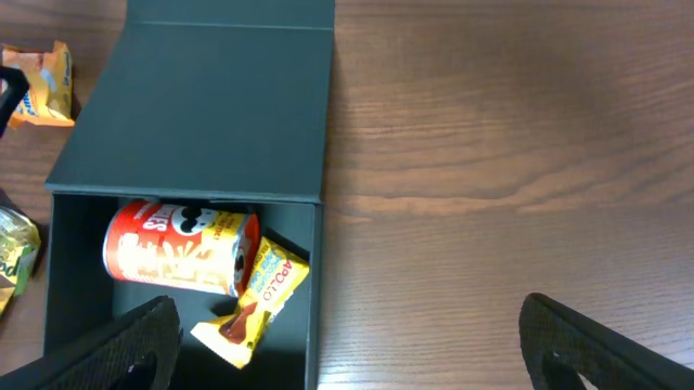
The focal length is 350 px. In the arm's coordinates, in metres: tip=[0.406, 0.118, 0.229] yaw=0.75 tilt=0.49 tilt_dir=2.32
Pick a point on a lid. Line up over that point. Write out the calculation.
Lid: pixel (201, 128)
Where the gripper would land: (345, 246)
Gap right in the image ~ -0.115 m
Gap up in the image ~ 0.098 m
Image right, in the arm's axes = (cos(yaw), sin(yaw)) = (cos(0.75), sin(0.75)) = (0.732, 0.682)
Image up, in the arm's axes = (-sin(yaw), cos(yaw)) = (-0.682, 0.732)
Move = gap right * image right + gap up * image up = -0.115 * (0.732, 0.682) + 0.098 * (-0.682, 0.732) = (-0.151, -0.007) m
Goal = tip + move = (0.406, 0.118) + (-0.151, -0.007) = (0.255, 0.111) m
Distance to move = sqrt((-0.151)**2 + (-0.007)**2) = 0.151 m
Lined up to begin with (within 0.02 m)? 0.151 >= 0.02, so no
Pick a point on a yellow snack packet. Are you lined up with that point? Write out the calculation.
Yellow snack packet: pixel (45, 107)
Where the gripper would land: (345, 246)
Gap right in the image ~ -0.268 m
Gap up in the image ~ 0.124 m
Image right, in the arm's axes = (cos(yaw), sin(yaw)) = (cos(0.75), sin(0.75)) = (0.732, 0.682)
Image up, in the arm's axes = (-sin(yaw), cos(yaw)) = (-0.682, 0.732)
Move = gap right * image right + gap up * image up = -0.268 * (0.732, 0.682) + 0.124 * (-0.682, 0.732) = (-0.281, -0.092) m
Goal = tip + move = (0.406, 0.118) + (-0.281, -0.092) = (0.125, 0.026) m
Distance to move = sqrt((-0.281)**2 + (-0.092)**2) = 0.296 m
Lined up (within 0.02 m)? 0.296 >= 0.02, so no
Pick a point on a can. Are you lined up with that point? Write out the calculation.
Can: pixel (181, 247)
Where the gripper would land: (345, 246)
Gap right in the image ~ -0.123 m
Gap up in the image ~ 0.005 m
Image right, in the arm's axes = (cos(yaw), sin(yaw)) = (cos(0.75), sin(0.75)) = (0.732, 0.682)
Image up, in the arm's axes = (-sin(yaw), cos(yaw)) = (-0.682, 0.732)
Move = gap right * image right + gap up * image up = -0.123 * (0.732, 0.682) + 0.005 * (-0.682, 0.732) = (-0.093, -0.080) m
Goal = tip + move = (0.406, 0.118) + (-0.093, -0.080) = (0.313, 0.038) m
Distance to move = sqrt((-0.093)**2 + (-0.080)**2) = 0.123 m
Lined up (within 0.02 m)? 0.123 >= 0.02, so no
